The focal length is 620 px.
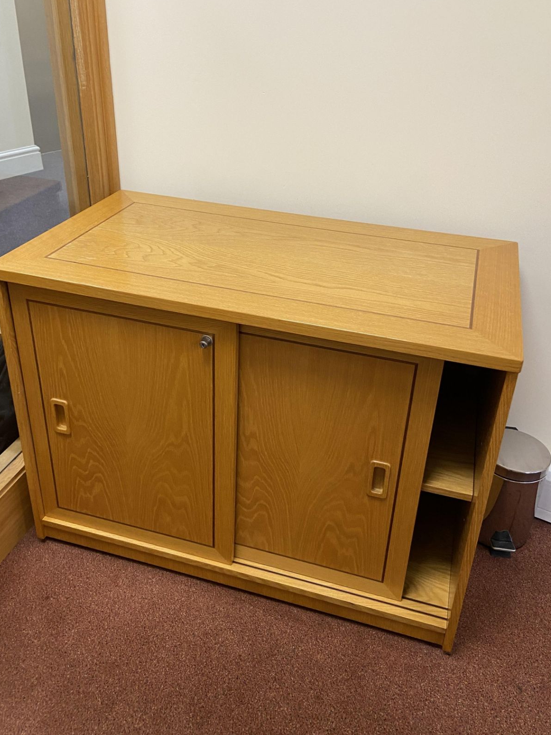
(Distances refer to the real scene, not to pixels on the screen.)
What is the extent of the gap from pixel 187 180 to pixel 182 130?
0.12 m

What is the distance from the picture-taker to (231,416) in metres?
1.18

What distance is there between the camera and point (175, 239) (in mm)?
1293

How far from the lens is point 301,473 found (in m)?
1.22

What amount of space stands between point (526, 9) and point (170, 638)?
56.6 inches

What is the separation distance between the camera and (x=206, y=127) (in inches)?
58.0

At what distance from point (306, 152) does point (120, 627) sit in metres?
1.12

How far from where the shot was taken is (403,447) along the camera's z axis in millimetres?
1124

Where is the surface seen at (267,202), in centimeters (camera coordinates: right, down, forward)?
(-2, -41, 152)

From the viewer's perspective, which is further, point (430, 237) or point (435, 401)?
point (430, 237)

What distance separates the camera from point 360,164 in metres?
1.42

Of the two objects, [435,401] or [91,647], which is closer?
[435,401]

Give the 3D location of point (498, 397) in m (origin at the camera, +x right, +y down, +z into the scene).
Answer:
(0.37, 0.05, 1.03)

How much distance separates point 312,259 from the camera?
1.24 meters

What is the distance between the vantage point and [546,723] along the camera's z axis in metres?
1.18

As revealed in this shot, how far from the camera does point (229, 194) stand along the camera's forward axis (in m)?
1.54

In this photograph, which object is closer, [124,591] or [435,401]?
[435,401]

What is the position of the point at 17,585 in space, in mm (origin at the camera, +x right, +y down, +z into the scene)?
(-566, 477, 1386)

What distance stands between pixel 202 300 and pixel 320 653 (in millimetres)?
756

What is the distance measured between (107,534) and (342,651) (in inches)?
22.3

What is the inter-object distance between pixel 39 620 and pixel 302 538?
0.57 m
